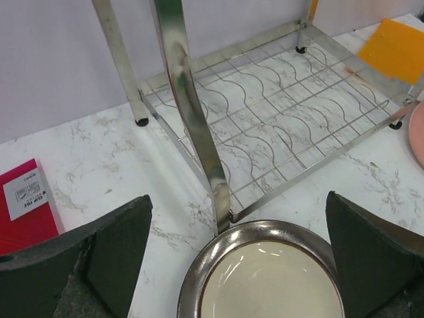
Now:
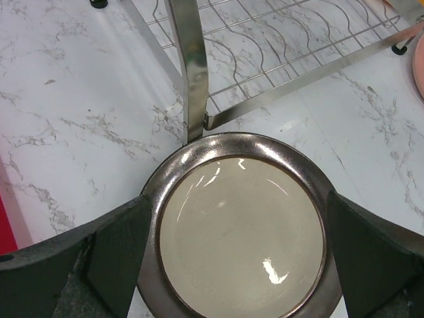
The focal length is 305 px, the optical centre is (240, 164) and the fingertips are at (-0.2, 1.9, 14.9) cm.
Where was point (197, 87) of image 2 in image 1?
[219, 193]
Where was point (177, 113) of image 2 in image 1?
[208, 206]
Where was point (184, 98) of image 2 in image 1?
[212, 199]
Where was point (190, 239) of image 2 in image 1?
out of view
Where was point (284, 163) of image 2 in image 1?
[299, 243]
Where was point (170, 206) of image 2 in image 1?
[208, 290]
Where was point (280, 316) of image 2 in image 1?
out of view
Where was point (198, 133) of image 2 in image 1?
[225, 225]
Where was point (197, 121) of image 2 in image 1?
[224, 218]
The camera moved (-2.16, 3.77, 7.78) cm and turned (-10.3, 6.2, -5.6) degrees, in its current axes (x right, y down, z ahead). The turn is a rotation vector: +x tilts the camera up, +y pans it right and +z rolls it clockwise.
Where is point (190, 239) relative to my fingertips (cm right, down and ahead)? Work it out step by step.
Same point in image 1: out of view, so can't triangulate
Estimated depth ≈ 32.3 cm
Right of the camera = (x - centre x) · depth / focal length = (190 - 240) · 32.3 / 305 = -5.3 cm
Down from the camera = (y - centre y) · depth / focal length = (239 - 164) · 32.3 / 305 = 7.9 cm
Offset = (right, down, depth) - fingertips = (-5.3, 7.9, 32.3) - (-0.2, 1.9, 14.9) = (-5.1, 6.0, 17.4) cm
Between the fingers? no
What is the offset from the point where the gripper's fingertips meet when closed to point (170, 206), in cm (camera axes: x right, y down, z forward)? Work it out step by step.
Same point in image 1: (208, 290)
Lens distortion: small
Without the rotation = (208, 290) rotated by (10.3, -6.2, 5.6) degrees = (168, 226)
Parallax in y = 226 - 206 = 20 px
Pixels from centre = 226 - 164 = 62 px
Depth = (focal length · move down - pixels from centre · move ahead) / parallax = (305 · 3.77 - 62 · 7.78) / 20 = (1149.85 - 482.36) / 20 = 667.49 / 20 = 33.4 cm
Right of the camera = (x - centre x) · depth / focal length = (170 - 240) · 33.4 / 305 = -7.7 cm
Down from the camera = (y - centre y) · depth / focal length = (206 - 164) · 33.4 / 305 = 4.6 cm
Offset = (right, down, depth) - fingertips = (-7.7, 4.6, 33.4) - (-0.2, 1.9, 14.9) = (-7.5, 2.7, 18.5) cm
Between the fingers? no
